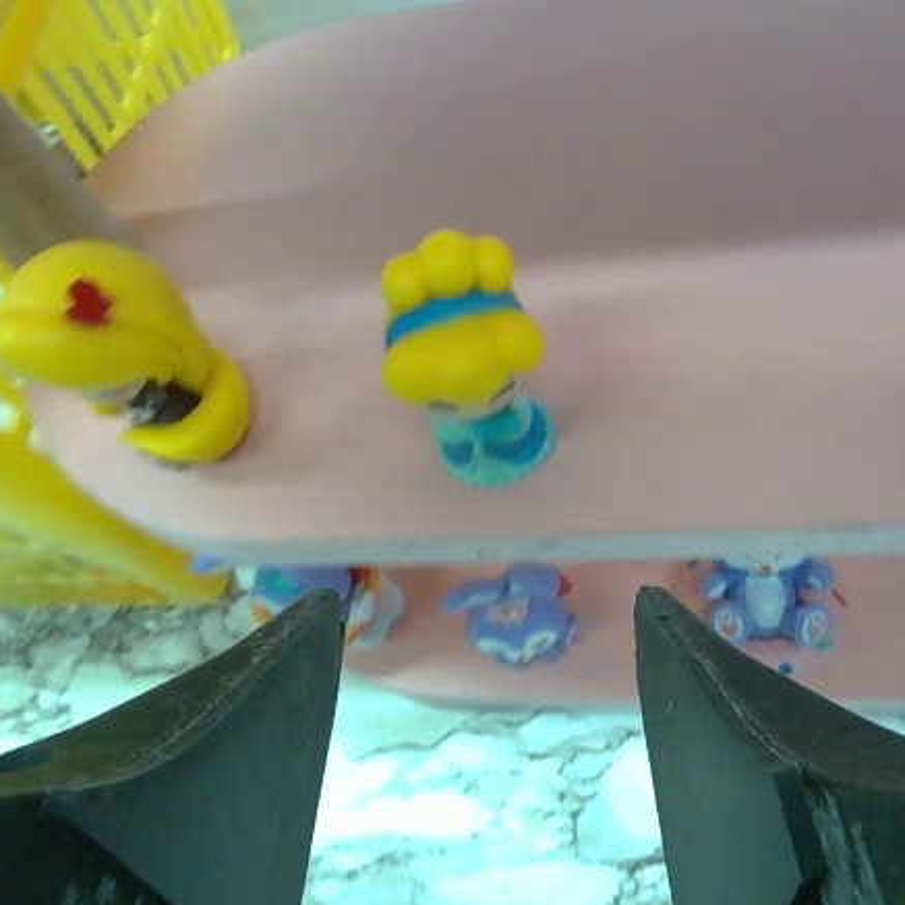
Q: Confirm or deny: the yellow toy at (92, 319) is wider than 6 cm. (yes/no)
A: no
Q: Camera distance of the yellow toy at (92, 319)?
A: Depth: 15.3 cm.
